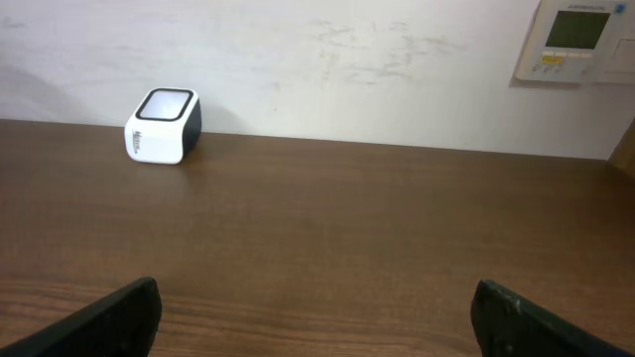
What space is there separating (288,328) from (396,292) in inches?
4.36

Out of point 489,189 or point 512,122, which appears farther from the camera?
point 512,122

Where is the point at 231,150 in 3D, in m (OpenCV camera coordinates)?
(-0.147, -0.048, 0.570)

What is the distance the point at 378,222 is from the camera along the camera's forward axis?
16.11 inches

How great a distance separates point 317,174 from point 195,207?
190 millimetres

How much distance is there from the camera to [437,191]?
0.487 meters

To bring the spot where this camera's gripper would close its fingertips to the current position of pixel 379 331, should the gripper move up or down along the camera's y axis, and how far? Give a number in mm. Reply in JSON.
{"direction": "down", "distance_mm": 97}

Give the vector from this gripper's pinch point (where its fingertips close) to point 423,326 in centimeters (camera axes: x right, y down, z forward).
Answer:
(9.5, 9.6, 18.5)

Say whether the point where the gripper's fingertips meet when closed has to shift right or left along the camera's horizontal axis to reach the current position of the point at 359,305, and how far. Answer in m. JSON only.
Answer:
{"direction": "right", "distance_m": 0.042}

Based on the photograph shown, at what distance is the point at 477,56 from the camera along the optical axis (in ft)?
1.837

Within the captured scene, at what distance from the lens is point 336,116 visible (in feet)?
2.033

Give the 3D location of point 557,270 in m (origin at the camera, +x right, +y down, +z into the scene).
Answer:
(0.268, 0.103, 0.352)

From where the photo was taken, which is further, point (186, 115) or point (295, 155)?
point (295, 155)

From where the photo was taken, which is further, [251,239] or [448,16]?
[448,16]

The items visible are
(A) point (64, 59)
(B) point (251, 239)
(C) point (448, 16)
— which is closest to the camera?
(B) point (251, 239)

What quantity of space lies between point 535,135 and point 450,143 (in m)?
0.163

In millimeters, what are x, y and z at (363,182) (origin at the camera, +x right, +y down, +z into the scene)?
(76, 9, 498)

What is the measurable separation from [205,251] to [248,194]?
118 millimetres

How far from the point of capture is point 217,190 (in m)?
0.454

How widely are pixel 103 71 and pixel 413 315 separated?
0.650 meters

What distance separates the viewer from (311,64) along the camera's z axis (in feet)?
1.884

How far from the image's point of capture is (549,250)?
1.249 feet

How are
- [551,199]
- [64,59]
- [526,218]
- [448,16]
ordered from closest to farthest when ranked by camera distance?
[526,218] → [551,199] → [448,16] → [64,59]

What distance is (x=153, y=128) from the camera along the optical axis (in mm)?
484

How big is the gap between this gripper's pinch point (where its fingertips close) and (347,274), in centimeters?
24.5

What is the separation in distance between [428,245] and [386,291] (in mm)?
95

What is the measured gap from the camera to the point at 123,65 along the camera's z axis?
58.3cm
